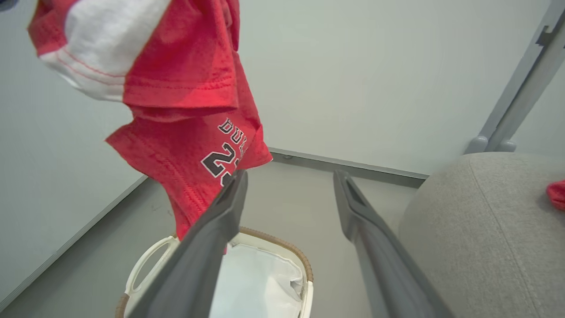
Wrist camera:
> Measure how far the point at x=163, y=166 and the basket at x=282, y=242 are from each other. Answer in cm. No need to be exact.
Around 32 cm
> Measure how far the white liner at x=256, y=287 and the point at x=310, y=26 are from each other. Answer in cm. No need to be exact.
Around 61 cm
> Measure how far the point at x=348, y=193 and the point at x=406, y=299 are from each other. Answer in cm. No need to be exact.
Around 4 cm
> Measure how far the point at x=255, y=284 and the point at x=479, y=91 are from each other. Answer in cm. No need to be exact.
Around 67 cm
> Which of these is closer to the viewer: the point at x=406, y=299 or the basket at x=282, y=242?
The point at x=406, y=299
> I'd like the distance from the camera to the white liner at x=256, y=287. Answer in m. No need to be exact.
Around 0.44 m
